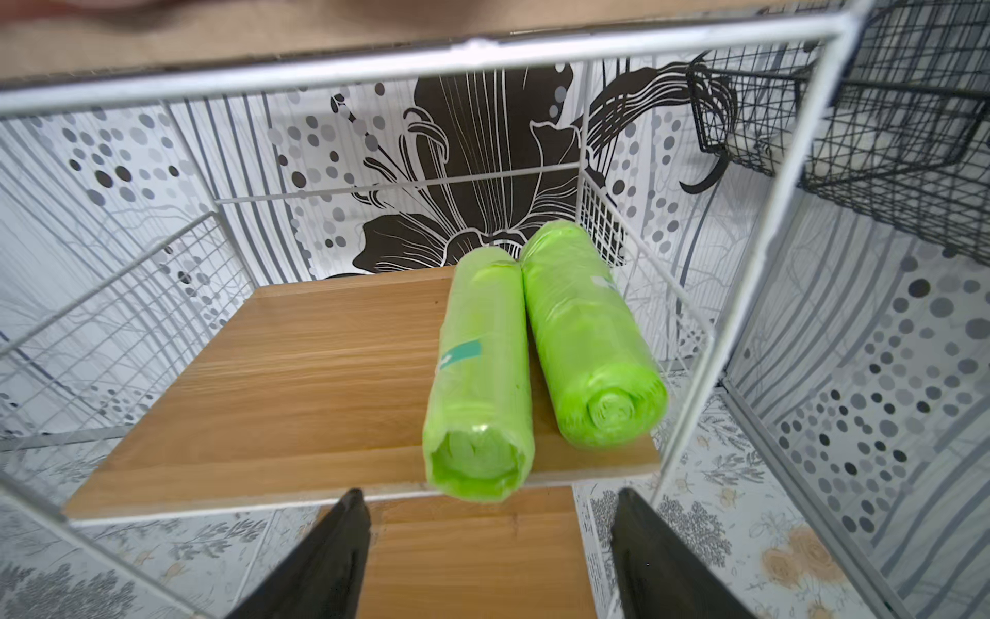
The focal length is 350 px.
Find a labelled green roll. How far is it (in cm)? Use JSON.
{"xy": [606, 388], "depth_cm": 14.2}
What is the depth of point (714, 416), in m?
0.46
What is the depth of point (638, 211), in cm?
42.6
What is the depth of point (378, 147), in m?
0.36
